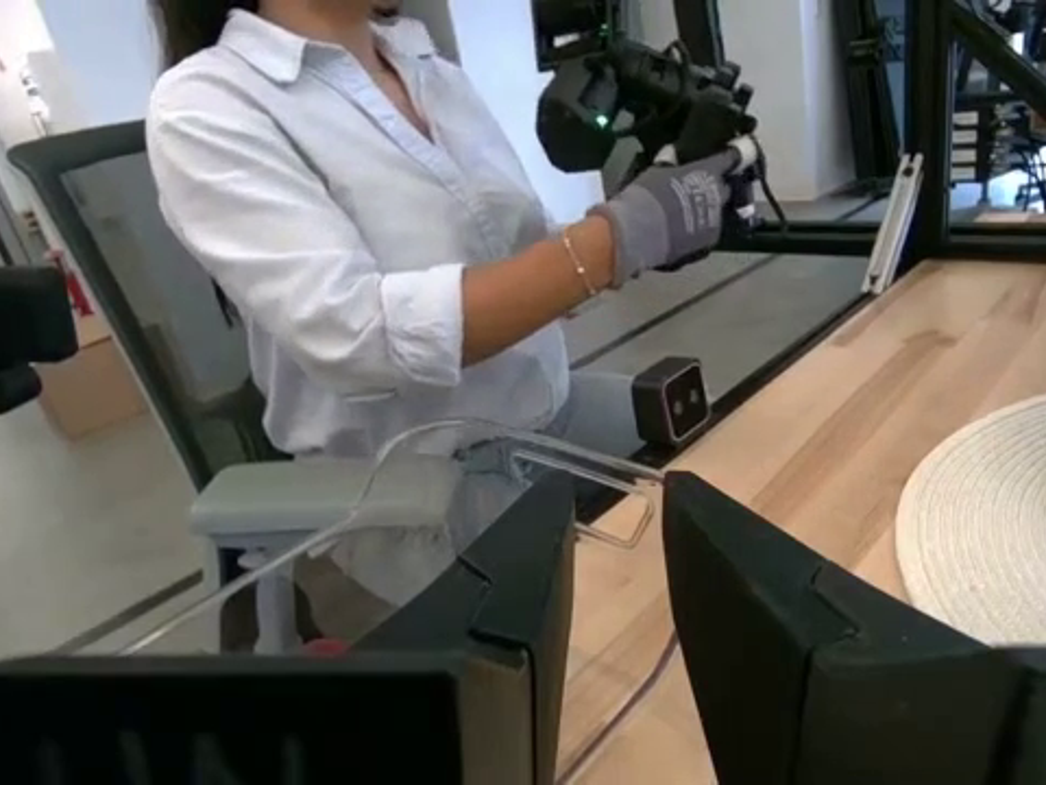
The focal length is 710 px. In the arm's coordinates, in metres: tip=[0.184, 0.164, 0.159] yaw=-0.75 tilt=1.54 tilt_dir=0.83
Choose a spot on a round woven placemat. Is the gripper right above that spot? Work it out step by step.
Round woven placemat: at (1040, 563)
Spot straight below the gripper: below the image
Offset right in the image: about 0.177 m
Offset up in the image: about 0.177 m
Image right, in the arm's axes = (cos(yaw), sin(yaw)) = (cos(-0.75), sin(-0.75)) = (0.732, -0.682)
Image up, in the arm's axes = (-sin(yaw), cos(yaw)) = (0.682, 0.732)
Move = offset right * image right + offset up * image up = 0.177 * (0.732, -0.682) + 0.177 * (0.682, 0.732) = (0.250, 0.009) m
Target = tip + move = (0.184, 0.164) + (0.250, 0.009) = (0.434, 0.173) m
Distance to move = sqrt(0.250^2 + 0.009^2) = 0.250 m
Lined up (within 0.02 m)? 0.250 >= 0.02, so no
